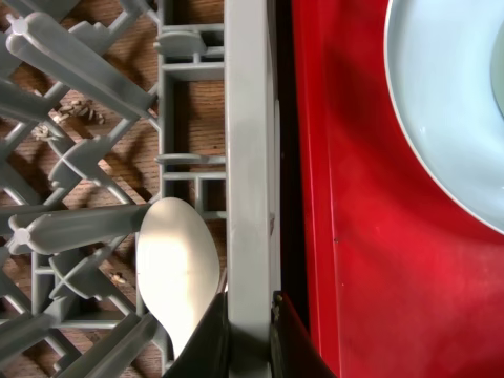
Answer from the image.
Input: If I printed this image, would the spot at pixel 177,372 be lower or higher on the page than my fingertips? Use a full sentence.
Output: The spot at pixel 177,372 is lower in the image.
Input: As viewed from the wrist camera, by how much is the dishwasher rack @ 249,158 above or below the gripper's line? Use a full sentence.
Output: In tool coordinates, the vertical delta from the gripper's pointing axis to the dishwasher rack @ 249,158 is 4.6 centimetres up.
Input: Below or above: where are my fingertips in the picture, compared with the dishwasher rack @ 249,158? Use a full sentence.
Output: In the picture, the fingertips are below the dishwasher rack @ 249,158.
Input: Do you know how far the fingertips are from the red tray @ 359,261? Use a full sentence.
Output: The red tray @ 359,261 sits 8.9 centimetres from the gripper's fingertips.
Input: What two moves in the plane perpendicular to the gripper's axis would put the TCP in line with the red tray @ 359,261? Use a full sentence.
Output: The in-plane displacement from the gripper axis to the red tray @ 359,261 amounts to 5.2 centimetres right and 3.3 centimetres down.
